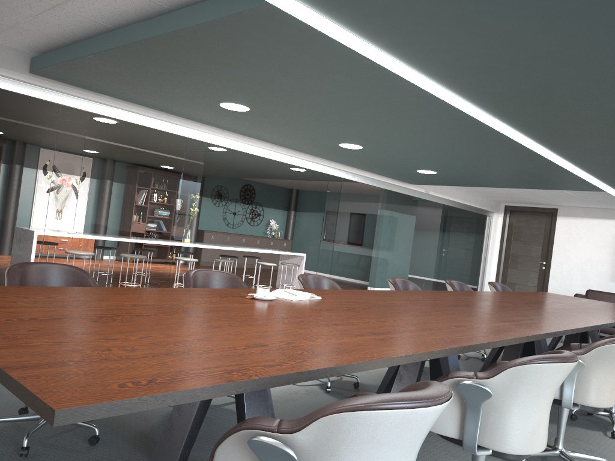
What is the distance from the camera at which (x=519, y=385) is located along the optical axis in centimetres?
181

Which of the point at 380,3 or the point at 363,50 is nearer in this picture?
the point at 380,3

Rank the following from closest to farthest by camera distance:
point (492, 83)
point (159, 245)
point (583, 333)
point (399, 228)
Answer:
point (492, 83)
point (159, 245)
point (583, 333)
point (399, 228)

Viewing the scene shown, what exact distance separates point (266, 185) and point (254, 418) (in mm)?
13105

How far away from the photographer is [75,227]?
4.66 m

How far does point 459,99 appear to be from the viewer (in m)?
3.34

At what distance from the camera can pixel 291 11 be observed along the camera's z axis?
2.32 meters

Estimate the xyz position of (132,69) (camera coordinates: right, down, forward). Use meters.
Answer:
(-1.20, -1.11, 3.66)

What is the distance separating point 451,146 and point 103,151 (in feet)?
10.4

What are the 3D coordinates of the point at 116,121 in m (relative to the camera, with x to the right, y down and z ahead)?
(-1.74, -0.99, 4.84)

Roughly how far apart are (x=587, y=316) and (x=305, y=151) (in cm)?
353

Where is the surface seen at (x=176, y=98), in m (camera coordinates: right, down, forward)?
(-1.08, -1.09, 4.38)

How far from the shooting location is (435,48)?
8.45ft

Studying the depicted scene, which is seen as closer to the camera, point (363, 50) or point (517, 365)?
point (517, 365)

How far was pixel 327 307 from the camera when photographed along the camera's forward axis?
2704 mm

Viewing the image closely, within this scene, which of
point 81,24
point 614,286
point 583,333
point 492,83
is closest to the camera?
point 492,83

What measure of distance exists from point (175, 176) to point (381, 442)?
4.60m

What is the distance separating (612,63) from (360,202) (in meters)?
5.21

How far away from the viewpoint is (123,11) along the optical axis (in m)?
3.04

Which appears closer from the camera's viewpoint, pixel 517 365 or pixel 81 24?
pixel 517 365

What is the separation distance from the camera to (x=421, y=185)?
8627 millimetres

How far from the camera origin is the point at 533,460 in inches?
114

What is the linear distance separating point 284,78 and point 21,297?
212cm
